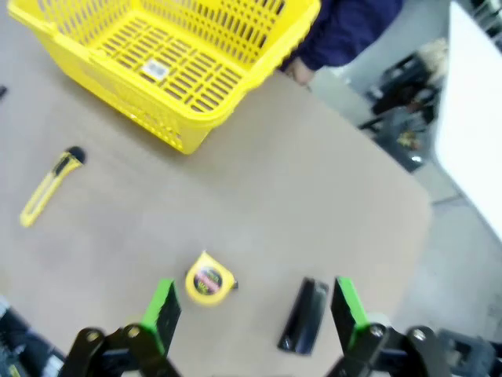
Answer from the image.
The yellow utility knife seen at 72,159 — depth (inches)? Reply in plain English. In this image, the depth of the yellow utility knife seen at 72,159 is roughly 14.0 in.
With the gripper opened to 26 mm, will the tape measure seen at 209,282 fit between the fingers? No
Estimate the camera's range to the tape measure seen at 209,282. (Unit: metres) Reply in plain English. The tape measure seen at 209,282 appears at a camera distance of 0.362 m.
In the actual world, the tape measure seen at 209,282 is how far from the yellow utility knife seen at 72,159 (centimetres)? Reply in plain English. Measured in 3D, the distance from the tape measure seen at 209,282 to the yellow utility knife seen at 72,159 is 26.5 cm.
